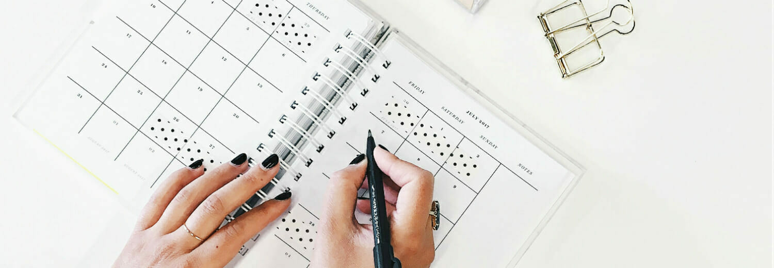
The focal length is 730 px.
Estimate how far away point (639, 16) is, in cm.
52.8
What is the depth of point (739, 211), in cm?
52.7
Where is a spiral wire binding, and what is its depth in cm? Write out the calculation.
Pixel: (317, 117)
Edge pixels: (230, 221), (380, 26)
Size in pixels = √((380 − 230)² + (221 − 26)²) = 246 px
True size ≈ 17.0 cm
Depth = focal length × true size ÷ size in pixels = 730 × 17.0 ÷ 246 = 50.4 cm
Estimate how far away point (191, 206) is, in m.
0.493
